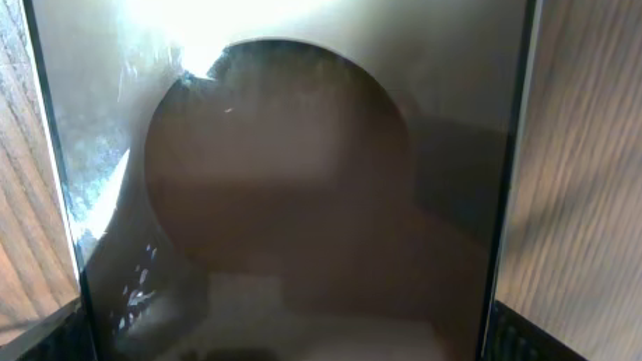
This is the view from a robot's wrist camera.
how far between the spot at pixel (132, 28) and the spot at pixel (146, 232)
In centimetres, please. 3.6 cm
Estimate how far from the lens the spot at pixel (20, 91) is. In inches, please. 6.0 in
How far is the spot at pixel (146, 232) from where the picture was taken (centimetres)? 8.1 cm
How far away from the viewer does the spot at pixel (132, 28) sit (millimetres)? 67 mm
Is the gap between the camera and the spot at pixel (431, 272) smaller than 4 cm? no
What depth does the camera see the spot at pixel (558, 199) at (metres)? 0.242 m
